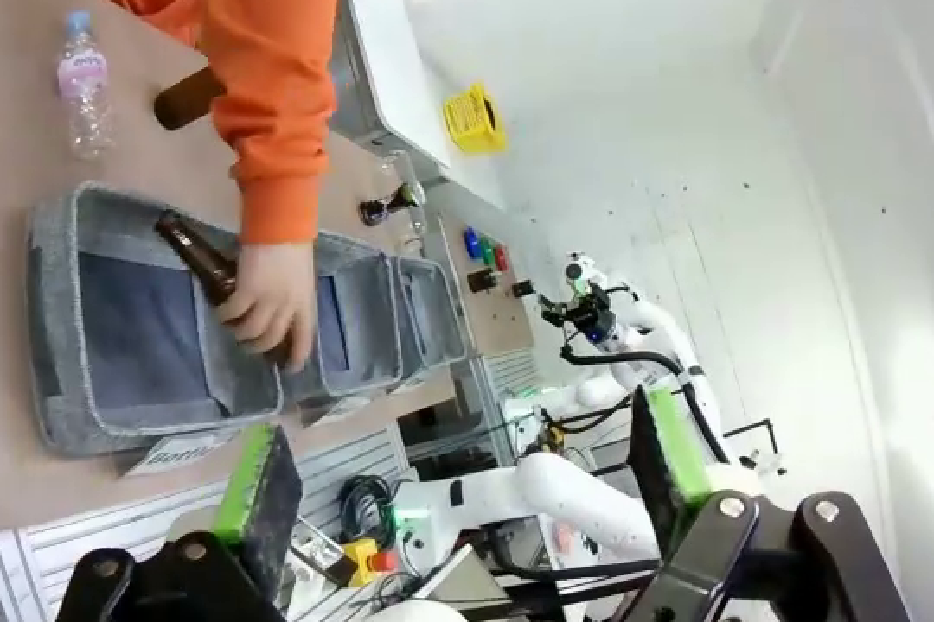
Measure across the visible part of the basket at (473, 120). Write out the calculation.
Real size ~ 28.8 cm
Opposite edges: (463, 94), (485, 152)
Apparent size = sqrt((485 - 463)**2 + (152 - 94)**2) = 62 px
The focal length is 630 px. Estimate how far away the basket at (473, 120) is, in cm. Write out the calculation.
Distance = focal length * real size / apparent size = 630 * 28.8 / 62 = 292.6 cm
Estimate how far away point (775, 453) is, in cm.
227.1
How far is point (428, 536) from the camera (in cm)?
121.9
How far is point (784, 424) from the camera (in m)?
3.33
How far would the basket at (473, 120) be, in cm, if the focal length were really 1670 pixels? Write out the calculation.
Distance = focal length * real size / apparent size = 1670 * 28.8 / 62 = 775.7 cm
